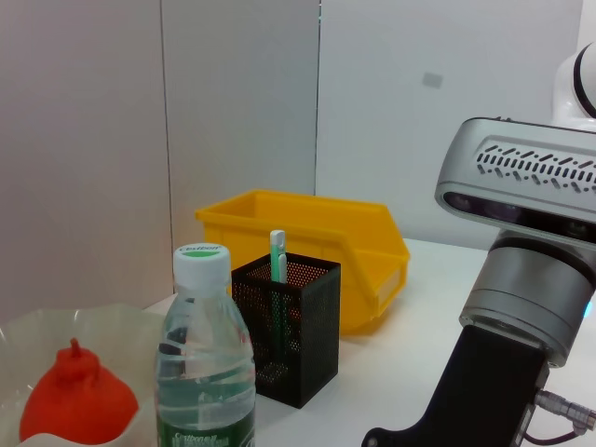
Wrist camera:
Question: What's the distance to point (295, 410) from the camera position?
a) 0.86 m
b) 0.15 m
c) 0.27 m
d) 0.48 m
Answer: d

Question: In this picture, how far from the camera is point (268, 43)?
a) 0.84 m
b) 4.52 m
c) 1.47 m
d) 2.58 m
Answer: a

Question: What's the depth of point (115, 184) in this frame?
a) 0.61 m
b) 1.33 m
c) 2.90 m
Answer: a

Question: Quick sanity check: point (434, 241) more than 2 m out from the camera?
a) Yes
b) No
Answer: b

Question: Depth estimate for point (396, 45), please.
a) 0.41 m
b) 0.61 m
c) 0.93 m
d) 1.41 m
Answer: c

